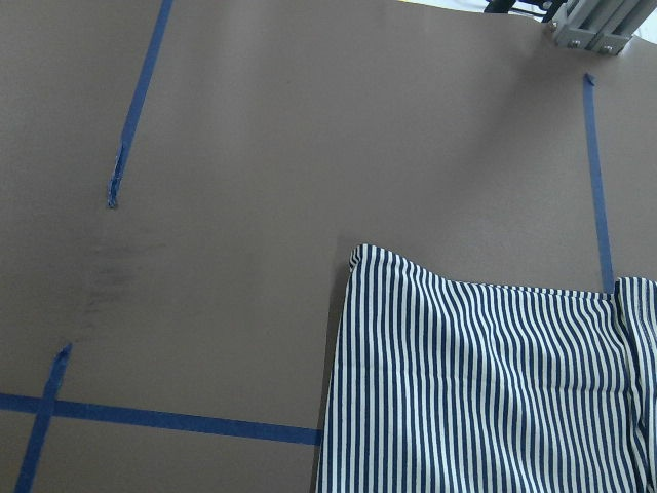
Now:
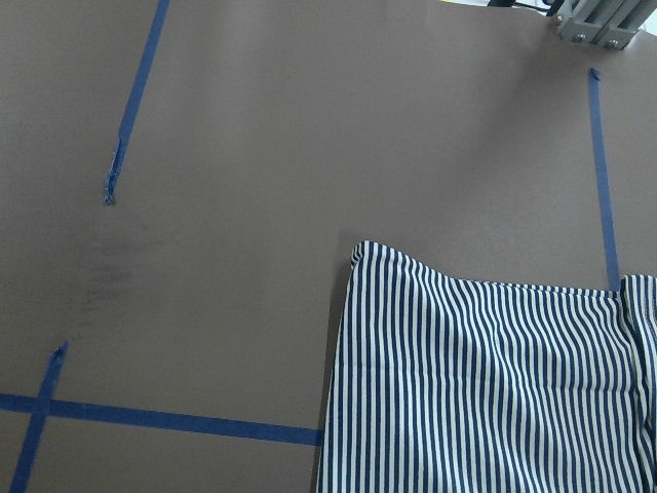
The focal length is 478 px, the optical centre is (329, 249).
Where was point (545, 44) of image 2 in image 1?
[541, 50]
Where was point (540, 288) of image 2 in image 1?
[535, 290]
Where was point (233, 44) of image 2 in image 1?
[234, 50]
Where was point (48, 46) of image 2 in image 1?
[52, 52]
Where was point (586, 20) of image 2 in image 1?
[581, 26]
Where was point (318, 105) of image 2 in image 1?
[318, 110]
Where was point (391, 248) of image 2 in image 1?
[389, 250]
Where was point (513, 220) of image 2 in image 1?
[509, 223]
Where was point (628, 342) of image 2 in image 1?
[622, 343]
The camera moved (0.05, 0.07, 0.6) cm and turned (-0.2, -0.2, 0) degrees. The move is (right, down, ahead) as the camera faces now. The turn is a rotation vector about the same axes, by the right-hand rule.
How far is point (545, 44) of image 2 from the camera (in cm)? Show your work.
In image 1: (541, 50)
Lens distortion: small
Without the rotation = (541, 50) rotated by (0.2, 0.2, 0) degrees = (543, 48)
Disparity in y = 48 − 44 = 4 px, too small to triangulate
Depth ≈ 45.2 cm
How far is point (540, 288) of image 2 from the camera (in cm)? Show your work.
In image 1: (535, 290)
Lens distortion: small
Without the rotation = (535, 290) rotated by (0.2, 0.2, 0) degrees = (537, 288)
Disparity in x = 537 − 540 = -3 px, too small to triangulate
Depth ≈ 36.7 cm
